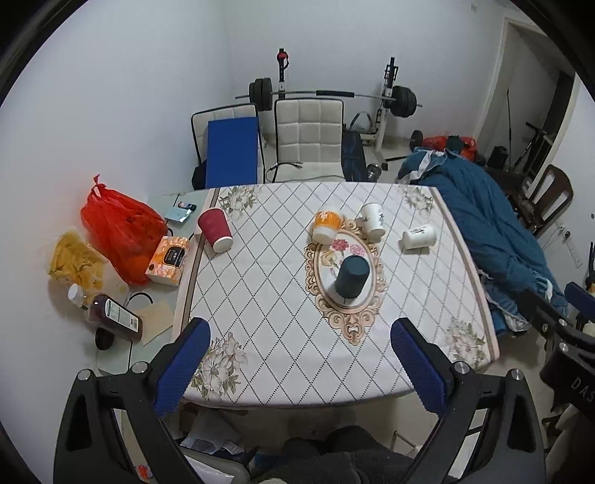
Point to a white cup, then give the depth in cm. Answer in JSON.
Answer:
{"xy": [373, 219], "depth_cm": 61.0}

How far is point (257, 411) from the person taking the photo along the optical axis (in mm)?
917

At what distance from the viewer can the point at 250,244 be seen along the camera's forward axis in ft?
2.076

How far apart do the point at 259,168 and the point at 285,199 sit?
639mm

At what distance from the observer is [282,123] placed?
115.1cm

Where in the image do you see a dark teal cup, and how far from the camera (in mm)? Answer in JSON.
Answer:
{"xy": [351, 277], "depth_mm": 472}

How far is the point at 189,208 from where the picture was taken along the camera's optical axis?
0.714m

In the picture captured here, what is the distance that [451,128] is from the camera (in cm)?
202.9

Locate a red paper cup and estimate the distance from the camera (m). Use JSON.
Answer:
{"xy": [216, 229], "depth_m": 0.583}

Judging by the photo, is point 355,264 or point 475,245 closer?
point 355,264

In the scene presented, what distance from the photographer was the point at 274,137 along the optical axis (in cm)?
221.0

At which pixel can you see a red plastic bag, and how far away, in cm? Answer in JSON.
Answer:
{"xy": [119, 231], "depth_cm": 47.5}

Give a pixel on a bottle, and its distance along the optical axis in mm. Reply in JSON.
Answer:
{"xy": [113, 317], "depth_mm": 373}

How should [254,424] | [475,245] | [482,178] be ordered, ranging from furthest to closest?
[482,178]
[475,245]
[254,424]

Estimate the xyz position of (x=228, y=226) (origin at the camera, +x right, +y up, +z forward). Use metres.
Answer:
(-0.199, 0.073, 0.621)

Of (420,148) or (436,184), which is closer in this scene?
(436,184)

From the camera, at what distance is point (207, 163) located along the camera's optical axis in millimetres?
1107

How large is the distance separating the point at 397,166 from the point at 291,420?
2297 mm

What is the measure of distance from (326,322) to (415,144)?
8.276 ft

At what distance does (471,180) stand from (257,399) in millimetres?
1894

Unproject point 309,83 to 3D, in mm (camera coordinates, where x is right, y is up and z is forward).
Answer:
(102, 1610, 1747)

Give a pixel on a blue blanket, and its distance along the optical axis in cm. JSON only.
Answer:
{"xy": [495, 238], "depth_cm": 100.1}

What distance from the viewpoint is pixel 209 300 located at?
536 mm
